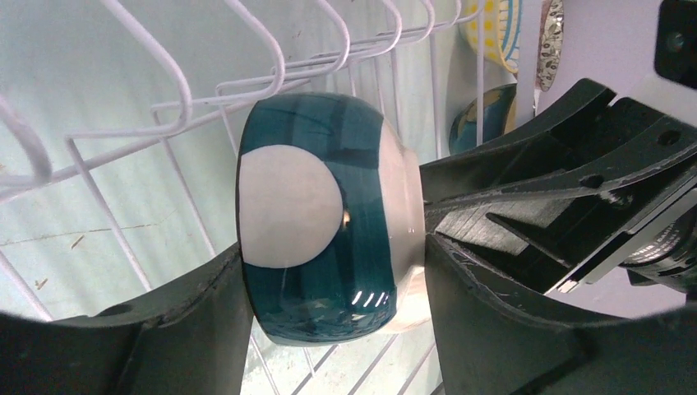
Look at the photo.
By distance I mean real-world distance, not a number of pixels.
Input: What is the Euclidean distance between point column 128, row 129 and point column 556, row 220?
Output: The estimated distance from point column 556, row 220 to point column 128, row 129 is 204mm.
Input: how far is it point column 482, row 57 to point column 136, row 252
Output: As the crow flies, point column 482, row 57 to point column 136, row 252 is 347mm.
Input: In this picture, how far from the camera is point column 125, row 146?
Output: Along the camera's viewing axis, point column 125, row 146 is 150mm out.
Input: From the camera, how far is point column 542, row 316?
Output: From where the picture was taken, point column 542, row 316 is about 64mm away.
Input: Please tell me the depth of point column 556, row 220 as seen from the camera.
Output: In this image, the depth of point column 556, row 220 is roughly 176mm.
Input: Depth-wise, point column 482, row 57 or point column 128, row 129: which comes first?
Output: Checking point column 482, row 57 against point column 128, row 129, the one with less depth is point column 128, row 129.
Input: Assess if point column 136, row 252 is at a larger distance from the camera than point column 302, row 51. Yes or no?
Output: No
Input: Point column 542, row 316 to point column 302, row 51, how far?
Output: The distance separating point column 542, row 316 and point column 302, row 51 is roughly 198mm.
